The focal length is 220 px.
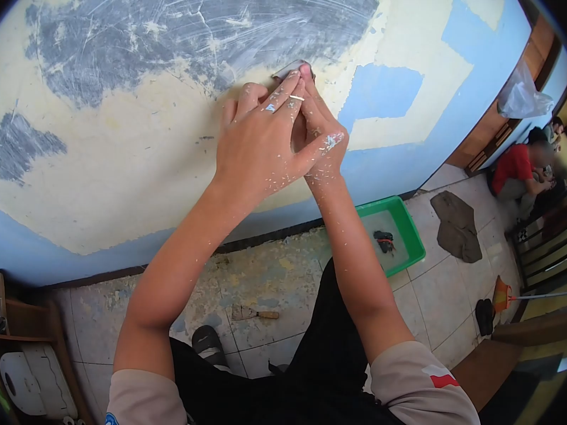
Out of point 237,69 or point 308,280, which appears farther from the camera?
point 308,280

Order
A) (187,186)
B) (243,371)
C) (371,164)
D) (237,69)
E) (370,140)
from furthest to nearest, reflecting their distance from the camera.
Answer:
(243,371)
(371,164)
(370,140)
(187,186)
(237,69)

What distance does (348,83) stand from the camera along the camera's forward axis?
0.977 feet

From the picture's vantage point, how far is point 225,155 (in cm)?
23.2

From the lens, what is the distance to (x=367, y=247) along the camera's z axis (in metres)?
0.326

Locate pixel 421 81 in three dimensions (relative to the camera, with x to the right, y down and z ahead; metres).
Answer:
(0.286, -0.267, 0.318)

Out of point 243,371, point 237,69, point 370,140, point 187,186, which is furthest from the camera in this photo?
point 243,371

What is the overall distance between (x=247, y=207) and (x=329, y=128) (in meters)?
0.145

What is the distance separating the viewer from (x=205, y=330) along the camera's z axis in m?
0.683

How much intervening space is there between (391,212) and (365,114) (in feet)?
2.381

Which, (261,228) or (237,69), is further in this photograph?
(261,228)

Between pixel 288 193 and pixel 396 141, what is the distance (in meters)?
0.337

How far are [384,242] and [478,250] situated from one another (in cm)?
94.1

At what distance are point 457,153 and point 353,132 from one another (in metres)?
1.467

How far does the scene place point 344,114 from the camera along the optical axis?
0.364 m

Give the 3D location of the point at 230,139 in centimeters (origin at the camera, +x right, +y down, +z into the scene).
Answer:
(-5.8, -8.1, 22.6)

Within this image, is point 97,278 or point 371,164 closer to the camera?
point 371,164

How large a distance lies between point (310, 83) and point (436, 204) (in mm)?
1271

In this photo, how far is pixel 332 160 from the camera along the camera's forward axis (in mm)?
304

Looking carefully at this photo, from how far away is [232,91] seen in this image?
0.824 ft

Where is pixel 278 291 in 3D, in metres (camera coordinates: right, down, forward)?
(-0.019, 0.301, 0.795)

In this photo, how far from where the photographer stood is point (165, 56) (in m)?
0.171

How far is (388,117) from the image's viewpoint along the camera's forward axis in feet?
1.326
